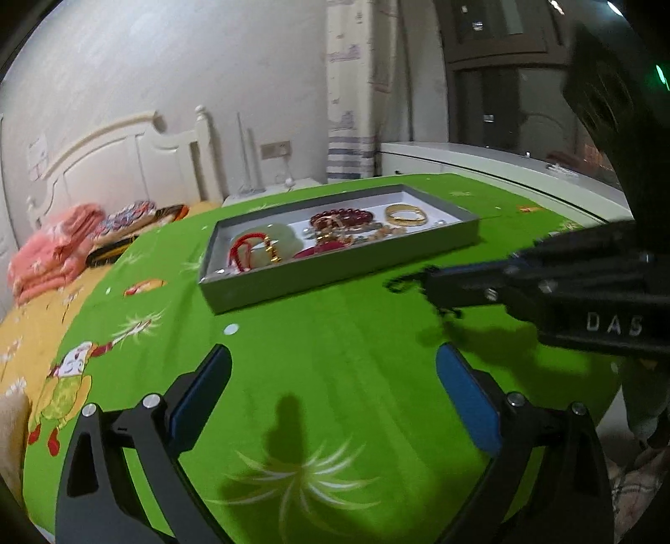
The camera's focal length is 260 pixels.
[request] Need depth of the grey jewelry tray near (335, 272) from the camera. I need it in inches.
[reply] 8.8
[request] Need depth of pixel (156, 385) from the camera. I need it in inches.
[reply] 5.6
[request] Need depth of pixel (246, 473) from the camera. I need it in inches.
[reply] 3.8
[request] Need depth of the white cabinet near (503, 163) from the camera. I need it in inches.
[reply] 17.6
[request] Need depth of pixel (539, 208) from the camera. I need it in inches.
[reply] 14.4
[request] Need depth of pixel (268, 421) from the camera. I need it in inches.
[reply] 4.9
